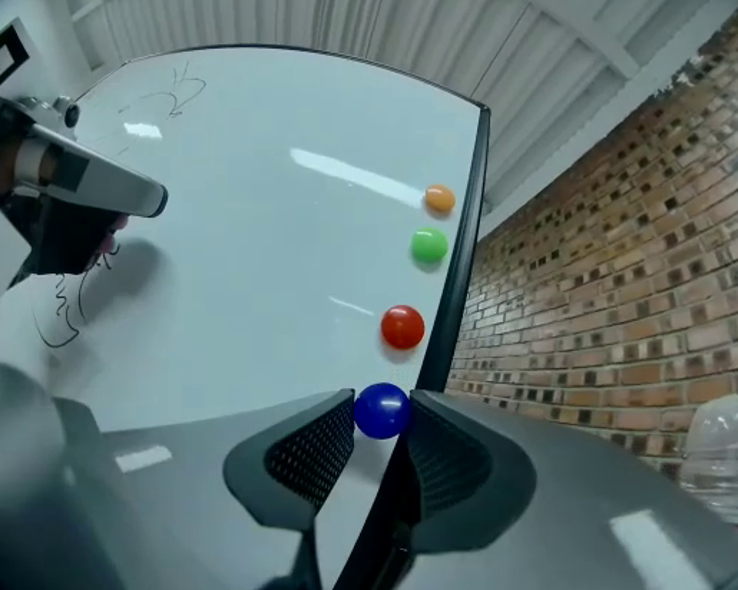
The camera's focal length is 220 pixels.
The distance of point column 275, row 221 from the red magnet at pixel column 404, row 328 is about 12 centimetres.
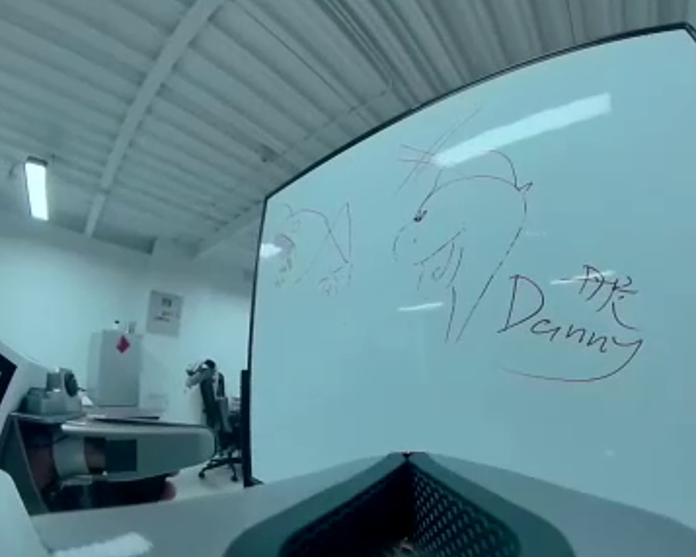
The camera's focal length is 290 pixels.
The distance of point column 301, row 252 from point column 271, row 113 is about 175 centimetres.
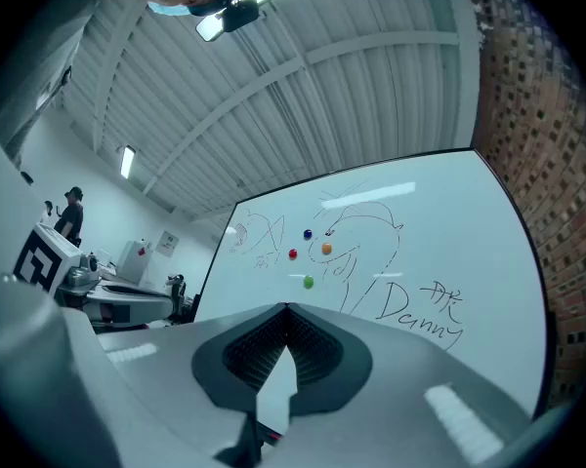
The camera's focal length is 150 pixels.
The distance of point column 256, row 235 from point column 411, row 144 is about 194 centimetres.
